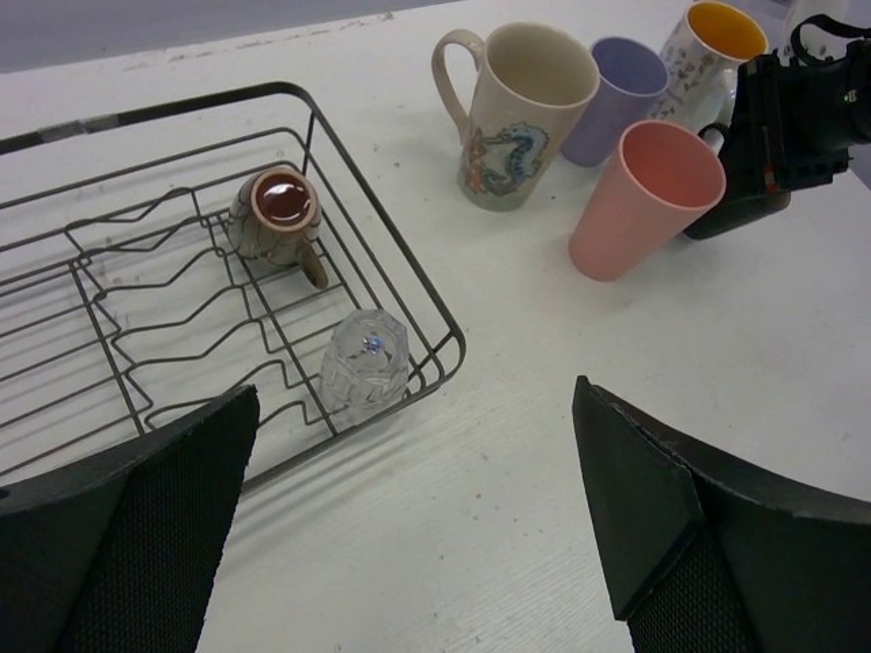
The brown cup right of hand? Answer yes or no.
No

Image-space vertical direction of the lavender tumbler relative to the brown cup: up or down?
Up

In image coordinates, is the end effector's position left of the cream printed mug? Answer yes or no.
Yes

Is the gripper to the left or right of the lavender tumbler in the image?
Left

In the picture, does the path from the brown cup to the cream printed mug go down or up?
Up

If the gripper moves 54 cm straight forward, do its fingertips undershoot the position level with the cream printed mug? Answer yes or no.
No

